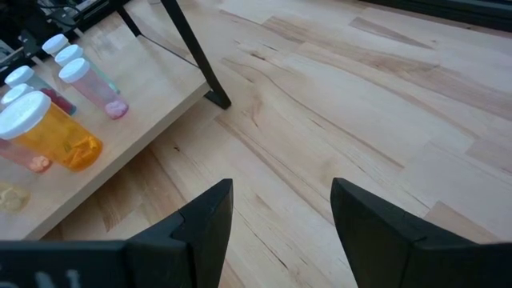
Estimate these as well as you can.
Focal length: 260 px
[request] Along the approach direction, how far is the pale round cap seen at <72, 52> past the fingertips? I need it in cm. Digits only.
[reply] 17.8
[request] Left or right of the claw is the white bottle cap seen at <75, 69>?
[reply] left
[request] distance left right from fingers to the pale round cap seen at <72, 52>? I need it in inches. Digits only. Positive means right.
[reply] -7.7
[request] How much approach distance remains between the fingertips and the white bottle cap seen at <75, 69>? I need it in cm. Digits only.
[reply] 15.0
